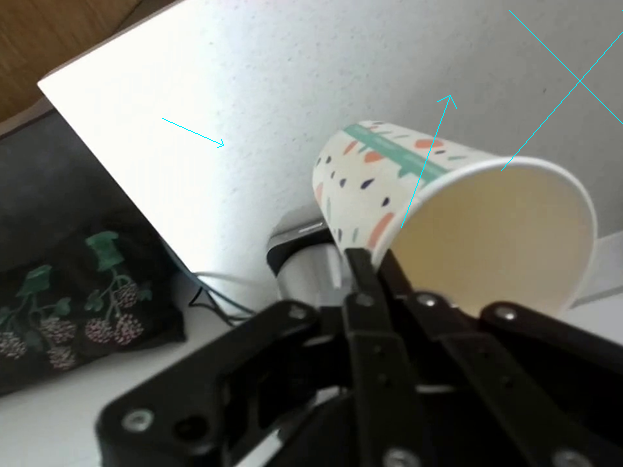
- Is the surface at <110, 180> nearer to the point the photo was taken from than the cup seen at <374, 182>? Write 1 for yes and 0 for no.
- 0
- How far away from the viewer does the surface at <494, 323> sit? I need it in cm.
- 12.4cm.
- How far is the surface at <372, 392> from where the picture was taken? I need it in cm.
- 8.8cm.
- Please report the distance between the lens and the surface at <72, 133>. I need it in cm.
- 102.6cm.
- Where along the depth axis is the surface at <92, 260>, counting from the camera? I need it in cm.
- 114.1cm.
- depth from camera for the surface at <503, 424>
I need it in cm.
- 8.1cm.
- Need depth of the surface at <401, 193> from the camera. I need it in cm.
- 16.5cm.
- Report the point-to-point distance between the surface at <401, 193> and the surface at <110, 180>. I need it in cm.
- 108.1cm.
